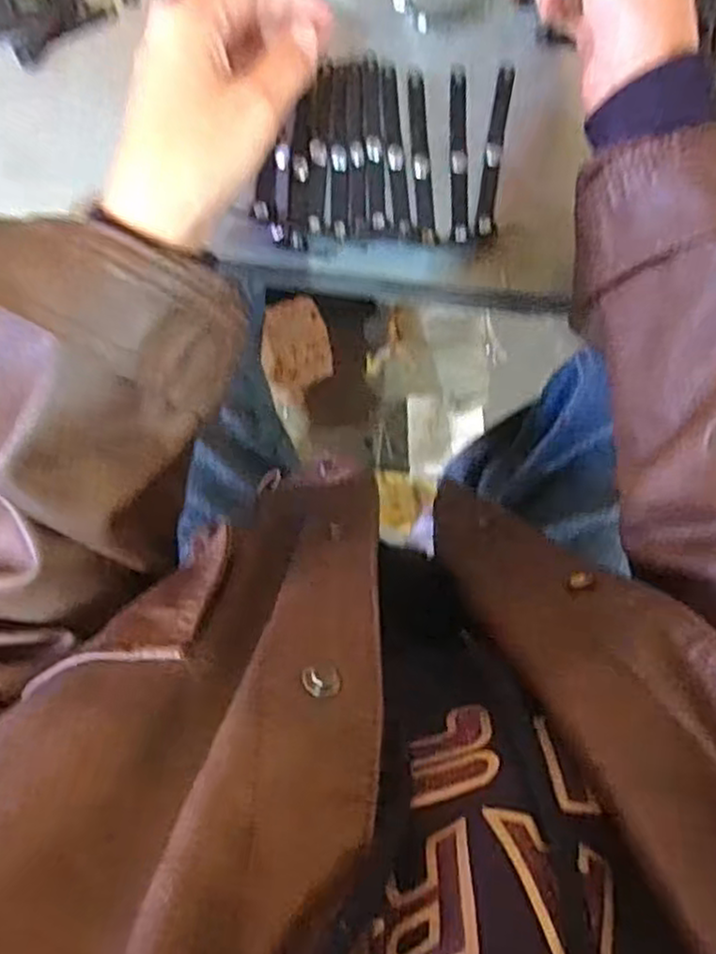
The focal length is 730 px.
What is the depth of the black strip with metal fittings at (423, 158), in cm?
36.5
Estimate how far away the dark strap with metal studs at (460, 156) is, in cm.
36.7
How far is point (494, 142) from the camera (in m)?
0.368
